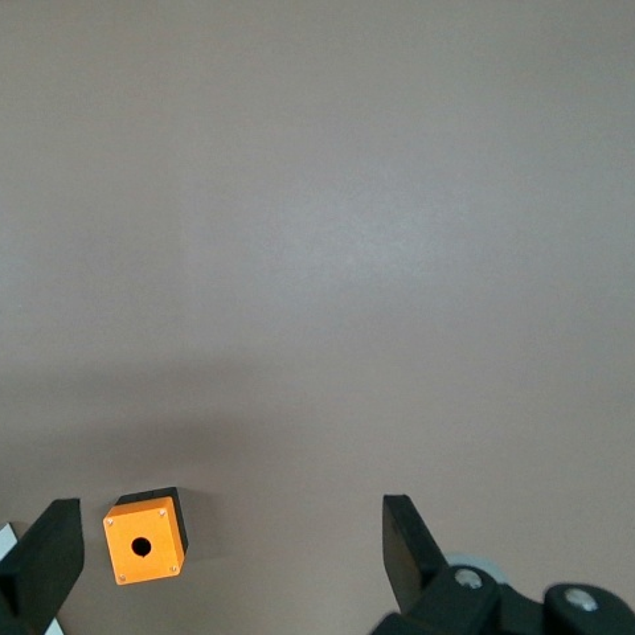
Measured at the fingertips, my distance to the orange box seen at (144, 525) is 0.44 m.
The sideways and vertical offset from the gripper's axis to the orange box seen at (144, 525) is 0.12 m left and 0.21 m down.
